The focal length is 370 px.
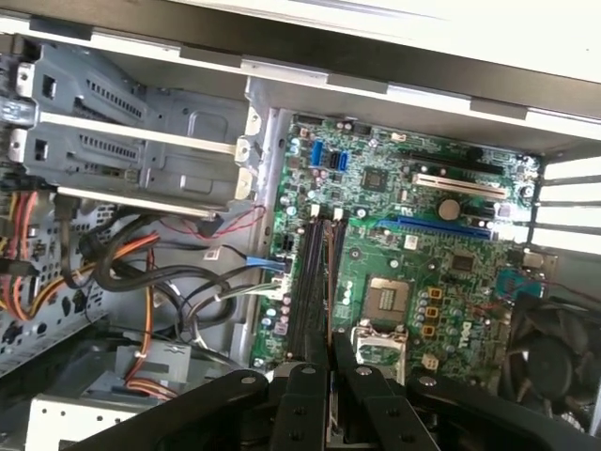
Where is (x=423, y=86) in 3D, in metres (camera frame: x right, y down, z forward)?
(0.062, -0.073, 0.188)

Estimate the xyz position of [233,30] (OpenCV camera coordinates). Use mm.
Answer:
(-34, -98, 182)

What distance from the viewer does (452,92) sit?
189 mm

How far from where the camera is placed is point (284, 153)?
1.148 ft

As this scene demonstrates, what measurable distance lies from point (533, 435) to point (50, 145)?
25.9 cm

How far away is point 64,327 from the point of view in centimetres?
29.4

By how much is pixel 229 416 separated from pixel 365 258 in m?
0.271

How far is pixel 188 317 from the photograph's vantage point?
0.985 ft

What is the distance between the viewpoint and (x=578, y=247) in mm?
296

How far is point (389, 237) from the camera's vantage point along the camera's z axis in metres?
0.351

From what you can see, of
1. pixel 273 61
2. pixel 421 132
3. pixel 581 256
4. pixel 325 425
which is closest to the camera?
pixel 325 425

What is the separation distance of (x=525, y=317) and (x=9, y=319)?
372mm

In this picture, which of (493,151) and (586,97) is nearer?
(586,97)

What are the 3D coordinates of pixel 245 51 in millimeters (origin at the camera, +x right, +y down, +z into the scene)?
(-28, -89, 184)

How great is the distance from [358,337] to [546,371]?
5.85 inches

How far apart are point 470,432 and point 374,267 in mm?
262

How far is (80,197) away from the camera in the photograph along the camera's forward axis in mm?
214

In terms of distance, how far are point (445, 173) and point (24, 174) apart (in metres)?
0.320

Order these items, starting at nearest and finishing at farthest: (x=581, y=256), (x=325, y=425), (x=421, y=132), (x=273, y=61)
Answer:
(x=325, y=425), (x=273, y=61), (x=581, y=256), (x=421, y=132)

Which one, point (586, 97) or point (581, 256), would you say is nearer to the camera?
point (586, 97)

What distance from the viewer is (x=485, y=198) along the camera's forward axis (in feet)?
1.149

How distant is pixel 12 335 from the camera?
0.237 m
